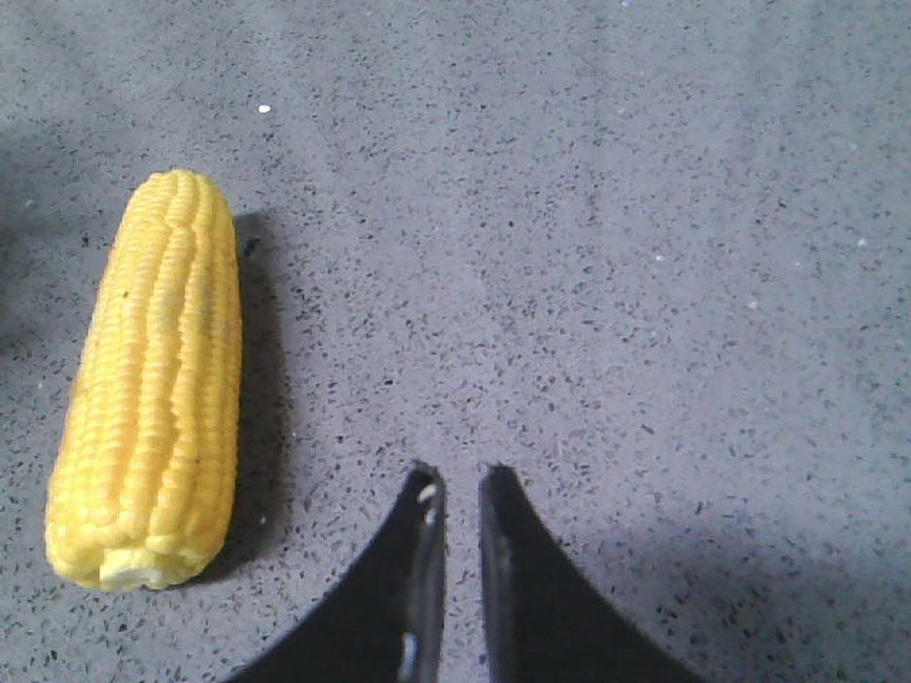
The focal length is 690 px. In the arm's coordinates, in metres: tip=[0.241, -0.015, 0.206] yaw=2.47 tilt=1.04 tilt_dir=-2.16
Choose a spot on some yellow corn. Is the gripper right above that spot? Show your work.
Yellow corn: at (140, 491)
Where the gripper would land: (516, 658)
Gap right in the image ≈ -0.092 m
Gap up in the image ≈ 0.035 m
Image right, in the arm's axes = (cos(yaw), sin(yaw)) = (cos(2.47), sin(2.47)) = (-0.783, 0.622)
Image up, in the arm's axes = (-sin(yaw), cos(yaw)) = (-0.622, -0.783)
Move = gap right × image right + gap up × image up = -0.092 × (-0.783, 0.622) + 0.035 × (-0.622, -0.783) = (0.050, -0.085) m
Goal = tip + move = (0.241, -0.015) + (0.050, -0.085) = (0.291, -0.100) m
Length of the move = √(0.050² + (-0.085)²) = 0.099 m
Lined up (within 0.02 m)? 0.099 ≥ 0.02, so no
